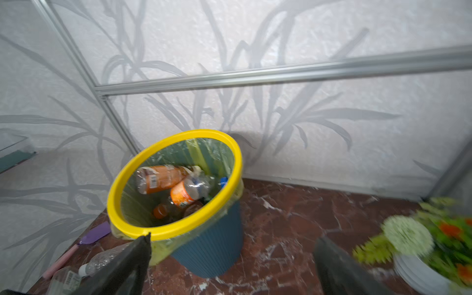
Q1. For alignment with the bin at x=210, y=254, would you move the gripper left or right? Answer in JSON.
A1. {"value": "left"}

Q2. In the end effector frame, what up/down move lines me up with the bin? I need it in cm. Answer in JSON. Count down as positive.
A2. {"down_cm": 26.3}

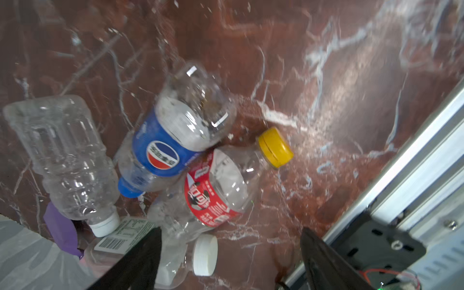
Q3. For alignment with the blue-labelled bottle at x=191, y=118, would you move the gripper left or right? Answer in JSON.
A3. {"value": "left"}

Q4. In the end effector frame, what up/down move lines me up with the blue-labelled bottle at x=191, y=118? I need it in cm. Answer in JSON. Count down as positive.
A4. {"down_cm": -5.0}

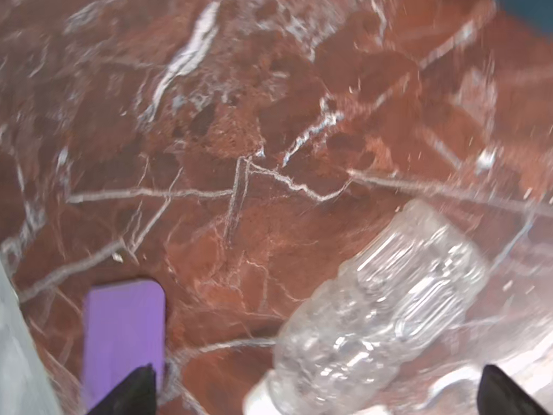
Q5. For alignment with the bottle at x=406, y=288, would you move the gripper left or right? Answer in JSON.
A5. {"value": "right"}

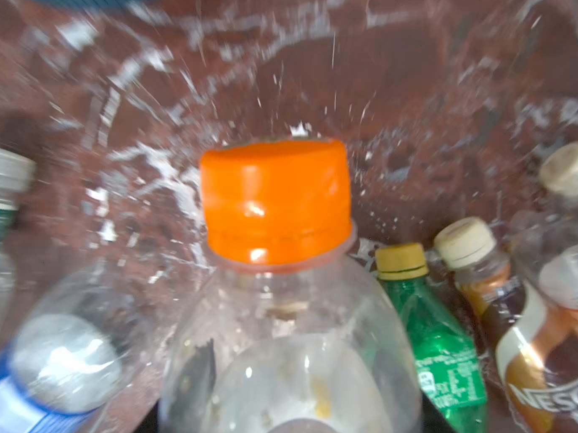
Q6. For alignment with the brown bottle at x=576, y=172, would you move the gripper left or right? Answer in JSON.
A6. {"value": "right"}

